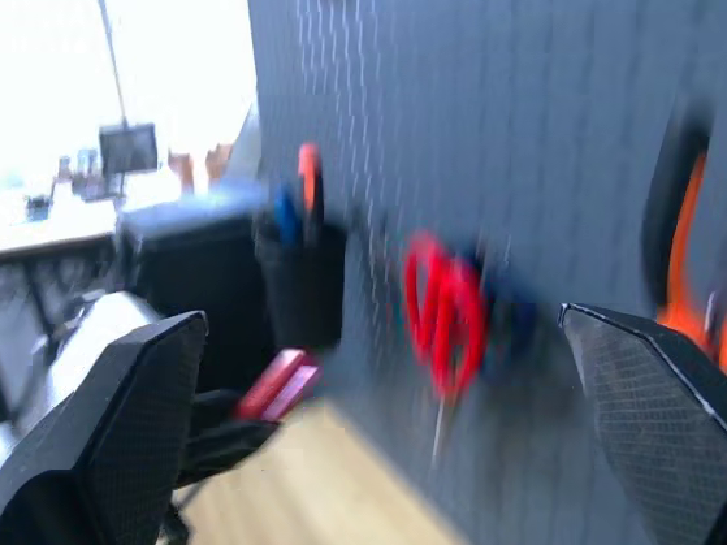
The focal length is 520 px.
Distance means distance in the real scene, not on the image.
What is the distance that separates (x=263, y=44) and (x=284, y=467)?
0.488m

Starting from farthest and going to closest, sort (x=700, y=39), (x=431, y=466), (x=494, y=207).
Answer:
(x=431, y=466) > (x=494, y=207) > (x=700, y=39)

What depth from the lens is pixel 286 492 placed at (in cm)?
53.1

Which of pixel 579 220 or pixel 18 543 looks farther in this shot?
pixel 579 220

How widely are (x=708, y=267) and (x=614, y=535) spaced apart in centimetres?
16.5

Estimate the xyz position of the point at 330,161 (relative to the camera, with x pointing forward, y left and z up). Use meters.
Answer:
(0.498, 0.032, 0.107)

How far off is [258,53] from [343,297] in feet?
1.040

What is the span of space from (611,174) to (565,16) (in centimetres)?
7.9

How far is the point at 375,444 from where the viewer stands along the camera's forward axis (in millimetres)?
560

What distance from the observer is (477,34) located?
0.299 m

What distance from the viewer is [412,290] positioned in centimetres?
40.0

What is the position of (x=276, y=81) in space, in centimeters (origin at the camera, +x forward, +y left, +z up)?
(58.5, 10.0, 21.9)

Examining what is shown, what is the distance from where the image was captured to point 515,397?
0.330 meters

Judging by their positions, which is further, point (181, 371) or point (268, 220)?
point (268, 220)

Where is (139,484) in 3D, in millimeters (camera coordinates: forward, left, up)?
(71, 32, -31)

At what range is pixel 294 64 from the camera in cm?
53.0

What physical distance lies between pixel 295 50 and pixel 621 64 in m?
0.368

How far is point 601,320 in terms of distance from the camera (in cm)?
9.2

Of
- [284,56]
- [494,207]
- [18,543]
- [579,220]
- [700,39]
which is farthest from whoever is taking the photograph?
[284,56]

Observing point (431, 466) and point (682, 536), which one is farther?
point (431, 466)

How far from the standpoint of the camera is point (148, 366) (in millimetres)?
76

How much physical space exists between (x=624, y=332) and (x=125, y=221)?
2.982ft

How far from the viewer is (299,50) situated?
1.660ft
